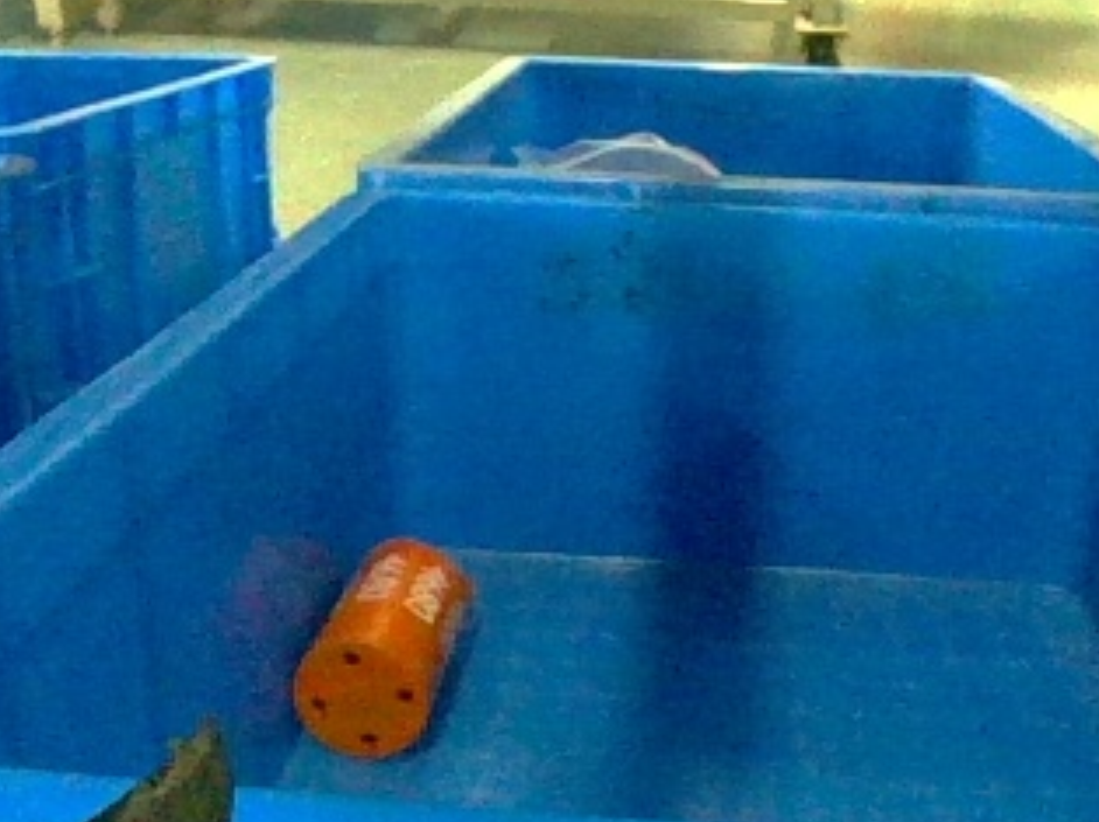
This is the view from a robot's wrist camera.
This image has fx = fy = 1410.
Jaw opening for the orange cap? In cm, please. 4.2 centimetres
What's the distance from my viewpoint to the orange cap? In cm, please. 44.6 centimetres
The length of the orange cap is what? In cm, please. 7.7 centimetres
